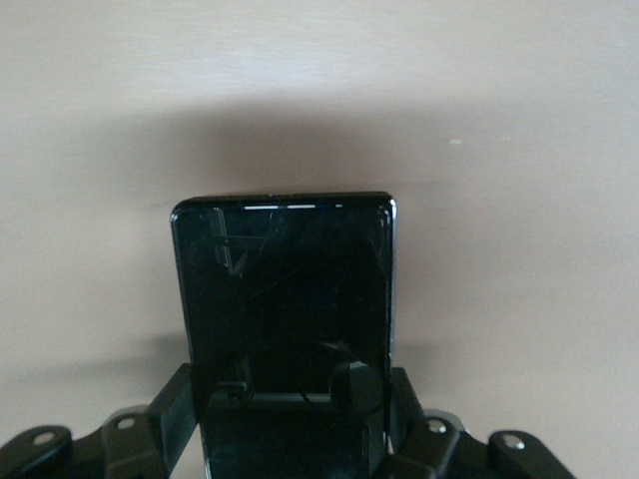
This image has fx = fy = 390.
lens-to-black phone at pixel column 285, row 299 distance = 124 mm
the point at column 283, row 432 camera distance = 135 mm
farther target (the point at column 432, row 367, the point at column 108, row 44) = The point at column 432, row 367
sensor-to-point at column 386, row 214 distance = 117 mm
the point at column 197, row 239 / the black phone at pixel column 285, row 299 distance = 33 mm
